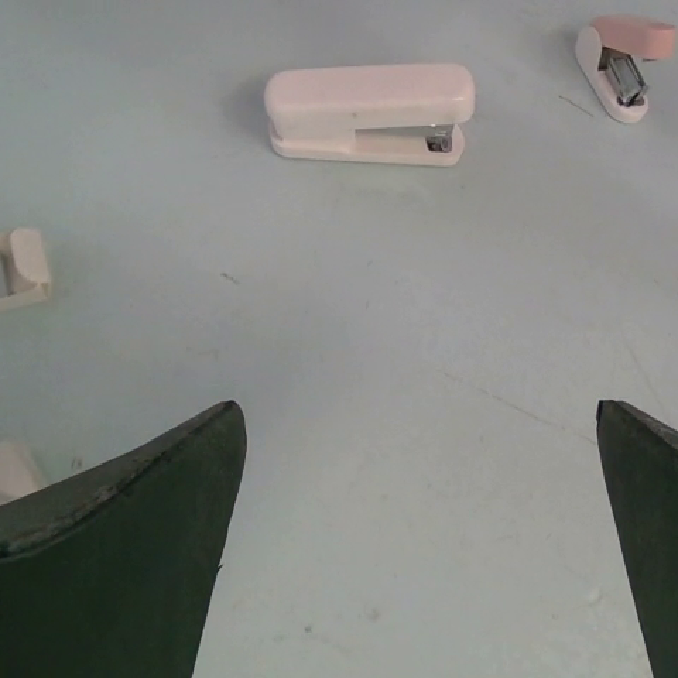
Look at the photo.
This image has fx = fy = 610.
Prompt: lateral offset of the pink stapler at pixel (625, 38) from the gripper fingers (centimetres)?
Response: 12.0 cm to the right

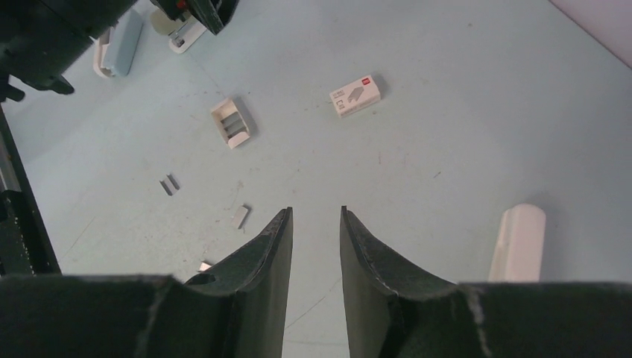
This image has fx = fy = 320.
Prompt: lateral offset of the small white box at pixel (358, 95) from the gripper fingers (centimetres)?
Response: 4.9 cm to the right

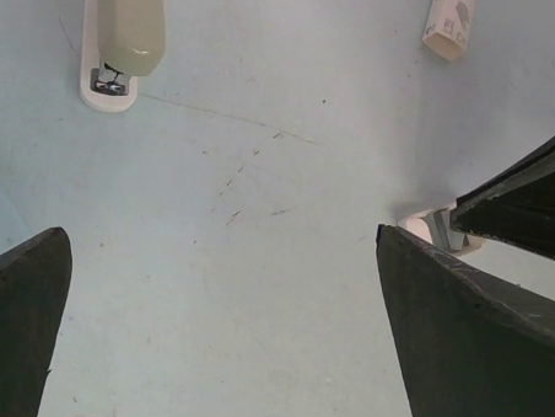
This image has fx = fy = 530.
Prompt: lateral offset of the white stapler at pixel (123, 33) from the gripper fingers (centimetres)?
Response: 4.5 cm to the left

